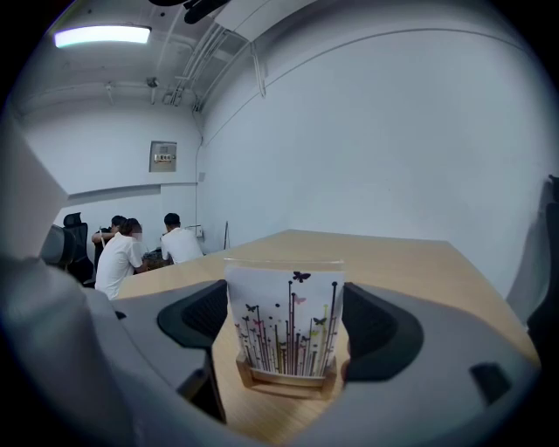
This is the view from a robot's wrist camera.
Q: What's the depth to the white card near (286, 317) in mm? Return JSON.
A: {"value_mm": 80}
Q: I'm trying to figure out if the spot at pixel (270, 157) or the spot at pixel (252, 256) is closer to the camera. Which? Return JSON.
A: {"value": "spot at pixel (252, 256)"}
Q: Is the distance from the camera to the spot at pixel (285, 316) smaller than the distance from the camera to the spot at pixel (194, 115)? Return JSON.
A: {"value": true}
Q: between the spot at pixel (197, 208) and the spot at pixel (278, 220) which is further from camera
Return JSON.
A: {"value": "spot at pixel (197, 208)"}
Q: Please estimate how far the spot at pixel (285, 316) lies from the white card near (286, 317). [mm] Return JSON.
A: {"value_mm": 1}
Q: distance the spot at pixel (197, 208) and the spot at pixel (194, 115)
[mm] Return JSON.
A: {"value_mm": 1750}
